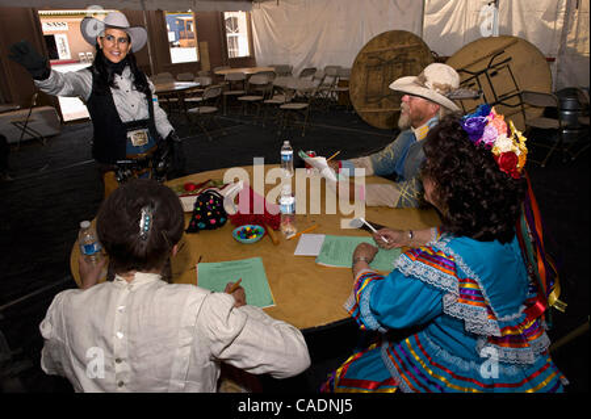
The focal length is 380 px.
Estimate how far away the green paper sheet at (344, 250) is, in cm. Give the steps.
Edges: (320, 249), (399, 256)
Real size across the view ≈ 34.9 cm
Size in the image = √((399 - 320)² + (256 - 249)²) = 79 px
Distance = focal length · real size / size in the image = 380 · 34.9 / 79 = 167.9 cm
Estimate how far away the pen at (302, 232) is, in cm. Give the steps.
Edges: (285, 238), (316, 224)
Real size across the view ≈ 17.0 cm
Size in the image = √((316 - 285)² + (238 - 224)²) = 34 px
Distance = focal length · real size / size in the image = 380 · 17.0 / 34 = 190.0 cm
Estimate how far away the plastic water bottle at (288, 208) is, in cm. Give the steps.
Edges: (285, 185), (288, 238)
Real size across the view ≈ 26.9 cm
Size in the image = √((288 - 285)² + (238 - 185)²) = 53 px
Distance = focal length · real size / size in the image = 380 · 26.9 / 53 = 192.9 cm
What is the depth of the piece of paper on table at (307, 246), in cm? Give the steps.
Edges: (294, 254), (325, 235)
Real size across the view ≈ 17.1 cm
Size in the image = √((325 - 294)² + (254 - 235)²) = 36 px
Distance = focal length · real size / size in the image = 380 · 17.1 / 36 = 180.5 cm
